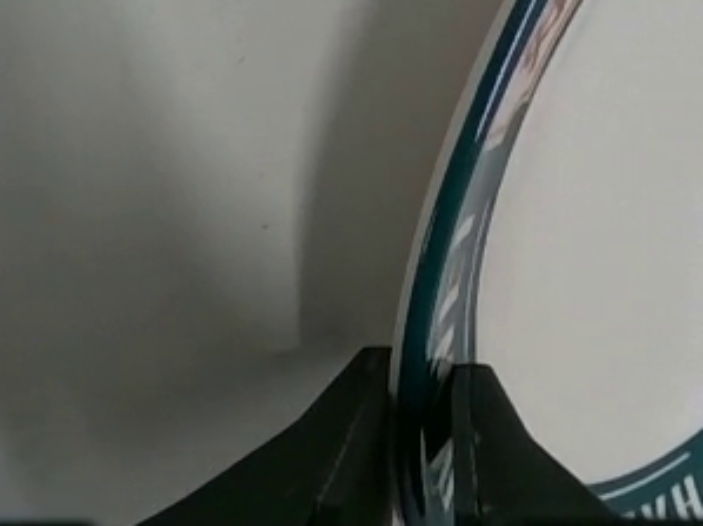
Camera-to-spot at pixel (377,273) range (mm)? A rough figure will do. Somewhere near 140 mm.
What's the spatial distance between the spot at pixel (17,64) and the spot at pixel (95,245) (mm)? A rough figure will do. Close to 23 mm.
Between the spot at pixel (64,127) and the spot at pixel (523,214), which is nearer the lens? The spot at pixel (64,127) sits closer.
Compute the depth difference, the spot at pixel (516,146) minus the spot at pixel (95,245). [mm] A rough figure will do. Approximately 34 mm.
